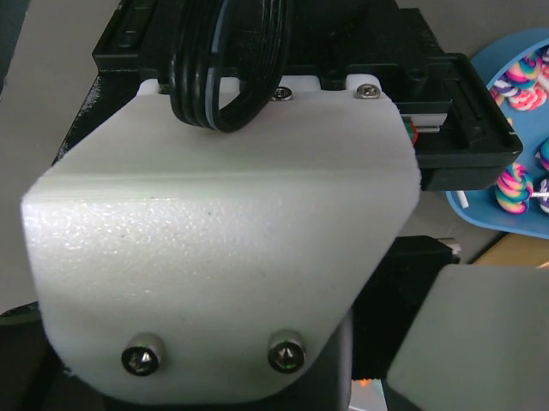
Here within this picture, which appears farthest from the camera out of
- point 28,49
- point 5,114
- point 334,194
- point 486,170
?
point 5,114

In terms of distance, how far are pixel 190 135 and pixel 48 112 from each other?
213mm

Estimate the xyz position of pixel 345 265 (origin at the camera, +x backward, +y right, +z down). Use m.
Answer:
(-0.054, 0.011, 0.009)

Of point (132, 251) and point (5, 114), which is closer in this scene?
point (132, 251)

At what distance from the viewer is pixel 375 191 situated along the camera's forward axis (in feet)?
0.167

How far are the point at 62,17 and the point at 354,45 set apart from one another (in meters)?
0.183

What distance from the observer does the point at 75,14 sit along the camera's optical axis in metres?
0.188

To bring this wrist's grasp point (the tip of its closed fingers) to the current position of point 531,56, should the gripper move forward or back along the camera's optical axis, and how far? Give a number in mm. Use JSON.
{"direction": "forward", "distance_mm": 21}

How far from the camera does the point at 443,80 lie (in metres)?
0.110

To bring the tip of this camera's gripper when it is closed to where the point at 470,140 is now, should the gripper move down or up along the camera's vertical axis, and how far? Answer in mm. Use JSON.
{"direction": "up", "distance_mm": 39}

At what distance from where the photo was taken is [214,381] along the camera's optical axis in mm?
58

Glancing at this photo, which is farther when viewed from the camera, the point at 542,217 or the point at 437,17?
the point at 542,217

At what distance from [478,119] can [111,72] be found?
10.9cm

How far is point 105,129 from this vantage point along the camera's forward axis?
0.205 ft

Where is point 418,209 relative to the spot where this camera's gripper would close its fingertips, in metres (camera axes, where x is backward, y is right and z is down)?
(-0.088, 0.105, -0.019)

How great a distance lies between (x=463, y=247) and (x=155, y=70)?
24.6cm

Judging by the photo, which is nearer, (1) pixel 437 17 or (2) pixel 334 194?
(2) pixel 334 194

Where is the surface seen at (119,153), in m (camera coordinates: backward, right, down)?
(-0.056, -0.026, -0.009)

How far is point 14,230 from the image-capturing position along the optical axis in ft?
0.887

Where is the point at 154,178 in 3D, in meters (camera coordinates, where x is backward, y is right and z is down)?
(-0.050, -0.018, -0.004)

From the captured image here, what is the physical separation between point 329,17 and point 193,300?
3.41 inches

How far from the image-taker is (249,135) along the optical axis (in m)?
0.060

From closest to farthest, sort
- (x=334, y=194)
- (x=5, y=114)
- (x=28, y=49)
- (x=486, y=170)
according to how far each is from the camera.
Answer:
(x=334, y=194), (x=486, y=170), (x=28, y=49), (x=5, y=114)

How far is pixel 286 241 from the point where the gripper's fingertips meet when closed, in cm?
9.8

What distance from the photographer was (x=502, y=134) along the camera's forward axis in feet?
0.314

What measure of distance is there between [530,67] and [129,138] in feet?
0.659

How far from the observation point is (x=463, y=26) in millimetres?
178
